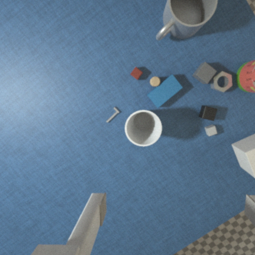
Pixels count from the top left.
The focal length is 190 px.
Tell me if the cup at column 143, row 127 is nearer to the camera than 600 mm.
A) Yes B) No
A) Yes
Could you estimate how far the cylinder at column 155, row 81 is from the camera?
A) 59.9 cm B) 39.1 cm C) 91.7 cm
B) 39.1 cm
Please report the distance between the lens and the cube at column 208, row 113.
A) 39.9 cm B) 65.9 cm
A) 39.9 cm
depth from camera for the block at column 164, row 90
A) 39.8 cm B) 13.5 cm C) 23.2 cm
A) 39.8 cm
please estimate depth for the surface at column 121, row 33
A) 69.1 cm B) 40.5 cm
B) 40.5 cm
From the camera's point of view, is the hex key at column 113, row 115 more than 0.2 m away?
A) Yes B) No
A) Yes
